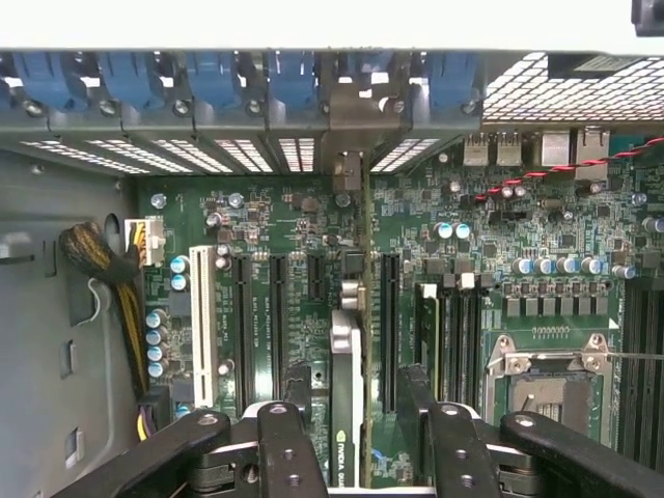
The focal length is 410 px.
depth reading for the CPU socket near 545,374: 234 mm
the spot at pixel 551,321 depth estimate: 234 mm
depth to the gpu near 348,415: 162 mm
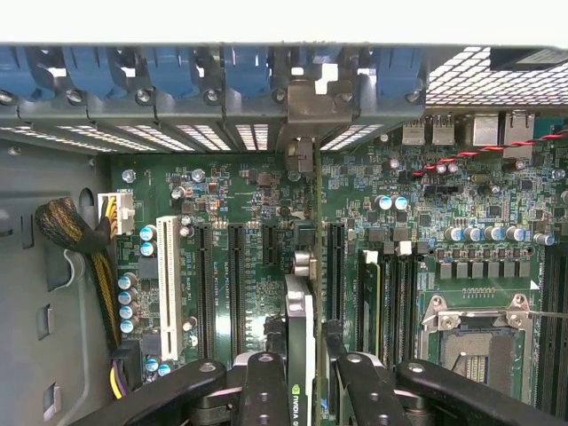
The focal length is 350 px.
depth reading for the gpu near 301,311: 139 mm
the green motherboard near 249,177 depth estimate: 213 mm
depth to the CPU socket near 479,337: 226 mm
